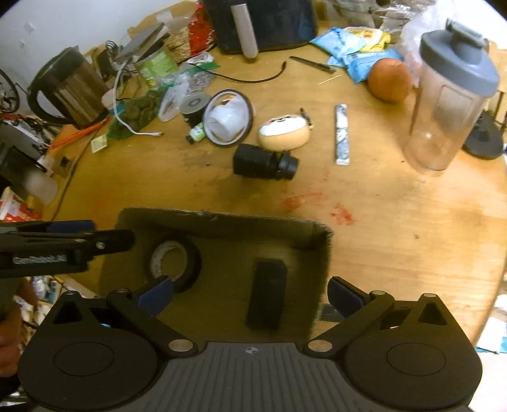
Q: Tell me if the black block would slide into a 2.6 inches opening without touching the sides.
A: Yes
Q: I need to know which of the orange and the black block is farther from the camera. Tell me briefly.
A: Probably the orange.
Q: Give me the range from the camera to the roll. Tell me briefly.
A: 11.2 inches.
Q: Give an estimate of the distance between the orange near [389, 79] and the roll near [174, 264]. Tell me briefly.
A: Roughly 16.4 inches.
